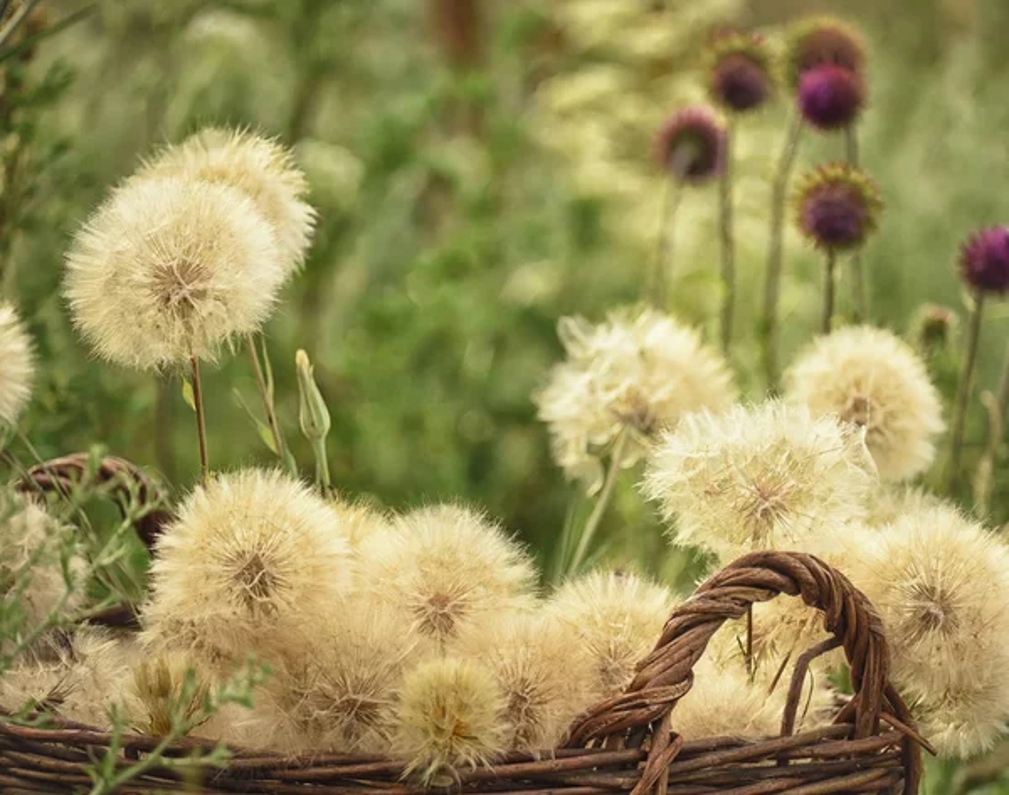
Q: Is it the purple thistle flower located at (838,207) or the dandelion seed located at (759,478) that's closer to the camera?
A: That's the dandelion seed.
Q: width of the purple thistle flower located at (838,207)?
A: Around 4.1 centimeters, I'd say.
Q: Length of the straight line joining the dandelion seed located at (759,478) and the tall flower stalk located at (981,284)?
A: That's roughly 24.5 centimeters.
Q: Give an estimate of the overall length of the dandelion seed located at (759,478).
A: Maybe 9.1 centimeters.
